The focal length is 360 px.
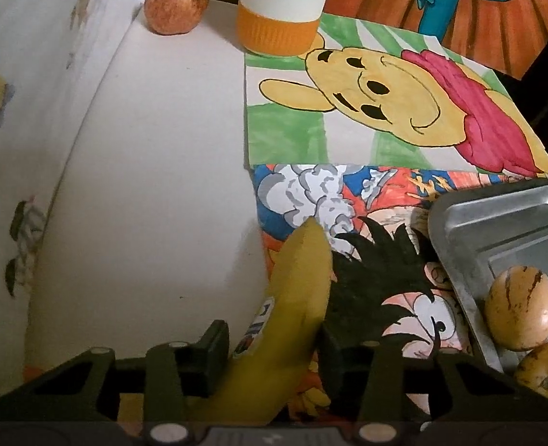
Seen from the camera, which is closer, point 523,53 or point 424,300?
point 424,300

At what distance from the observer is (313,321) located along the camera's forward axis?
0.484 ft

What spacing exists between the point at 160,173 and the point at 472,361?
197 millimetres

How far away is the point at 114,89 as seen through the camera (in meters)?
0.250

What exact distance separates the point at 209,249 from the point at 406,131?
20.5 cm

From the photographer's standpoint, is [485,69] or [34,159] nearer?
[34,159]

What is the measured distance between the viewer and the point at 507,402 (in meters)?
0.059

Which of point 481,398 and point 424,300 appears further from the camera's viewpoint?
point 424,300

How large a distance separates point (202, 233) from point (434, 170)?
0.637ft

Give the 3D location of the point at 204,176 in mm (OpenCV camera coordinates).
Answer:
(-44, -30, 222)

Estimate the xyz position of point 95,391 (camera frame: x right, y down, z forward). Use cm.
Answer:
(-4.1, 3.8, 6.8)

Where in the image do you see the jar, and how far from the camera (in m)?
[284, 6], 0.266 m

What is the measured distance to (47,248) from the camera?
17.1 centimetres

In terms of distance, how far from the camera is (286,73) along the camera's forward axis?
30.4 centimetres

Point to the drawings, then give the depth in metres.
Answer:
(366, 102), 0.304 metres

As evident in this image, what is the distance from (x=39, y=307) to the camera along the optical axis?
153 millimetres

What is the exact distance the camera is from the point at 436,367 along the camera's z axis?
86 millimetres

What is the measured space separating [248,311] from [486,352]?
0.478ft

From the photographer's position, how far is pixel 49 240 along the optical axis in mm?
174
